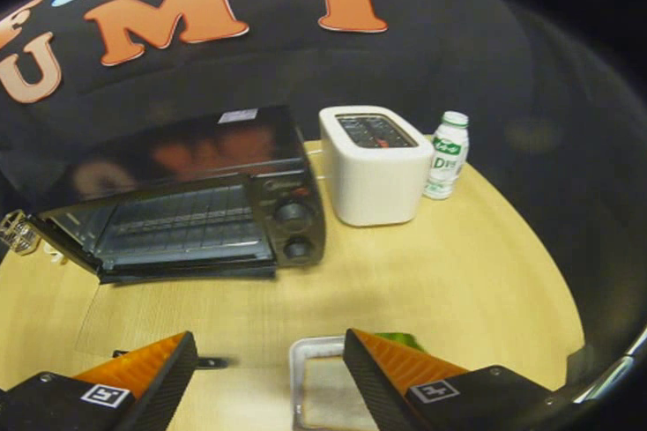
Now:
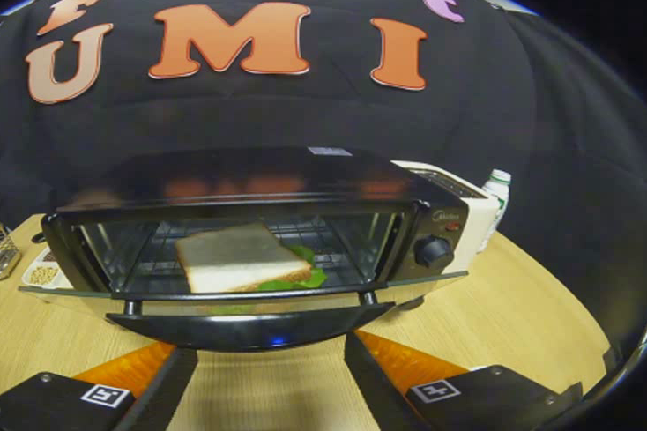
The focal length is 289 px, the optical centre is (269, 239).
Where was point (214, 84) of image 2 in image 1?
[164, 58]
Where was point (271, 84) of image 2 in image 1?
[217, 48]
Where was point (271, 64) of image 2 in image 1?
[210, 32]
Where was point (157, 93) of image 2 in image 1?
[119, 76]
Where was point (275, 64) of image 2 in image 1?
[213, 31]
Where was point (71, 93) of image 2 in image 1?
[47, 91]
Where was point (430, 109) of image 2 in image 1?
[399, 47]
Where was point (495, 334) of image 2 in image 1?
[422, 298]
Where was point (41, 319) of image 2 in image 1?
[59, 278]
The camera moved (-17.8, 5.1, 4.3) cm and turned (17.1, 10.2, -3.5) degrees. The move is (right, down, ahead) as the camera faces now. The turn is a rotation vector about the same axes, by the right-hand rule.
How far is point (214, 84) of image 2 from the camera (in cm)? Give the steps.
In image 1: (164, 58)
Lens distortion: too large to triangulate
Depth ≈ 48.7 cm
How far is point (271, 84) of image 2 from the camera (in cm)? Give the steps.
In image 1: (217, 48)
Lens distortion: too large to triangulate
Depth ≈ 49.8 cm
